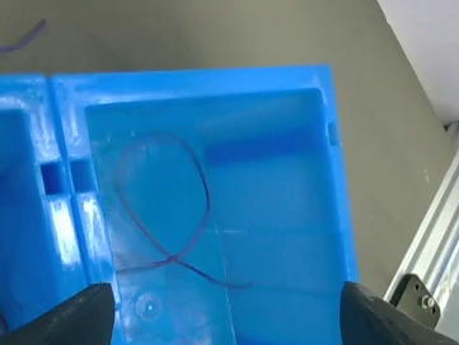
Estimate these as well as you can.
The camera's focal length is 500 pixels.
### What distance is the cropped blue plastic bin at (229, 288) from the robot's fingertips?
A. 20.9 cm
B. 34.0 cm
A.

